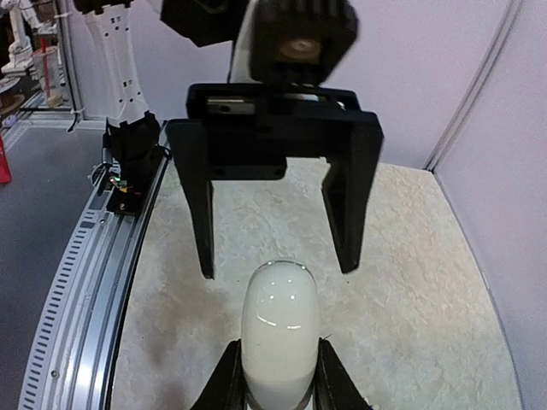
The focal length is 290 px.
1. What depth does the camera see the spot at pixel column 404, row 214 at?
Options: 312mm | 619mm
619mm
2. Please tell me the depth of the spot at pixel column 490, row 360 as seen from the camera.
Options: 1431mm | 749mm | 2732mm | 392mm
392mm
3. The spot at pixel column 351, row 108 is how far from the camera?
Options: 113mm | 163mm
163mm
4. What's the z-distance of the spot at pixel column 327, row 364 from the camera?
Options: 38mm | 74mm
74mm
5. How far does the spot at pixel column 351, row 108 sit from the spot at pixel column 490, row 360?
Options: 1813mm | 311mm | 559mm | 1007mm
559mm
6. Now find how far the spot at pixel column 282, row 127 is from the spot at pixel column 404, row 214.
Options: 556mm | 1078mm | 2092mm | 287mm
556mm
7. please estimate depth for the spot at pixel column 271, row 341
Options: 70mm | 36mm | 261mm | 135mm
70mm
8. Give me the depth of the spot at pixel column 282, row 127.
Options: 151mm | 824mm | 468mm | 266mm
151mm
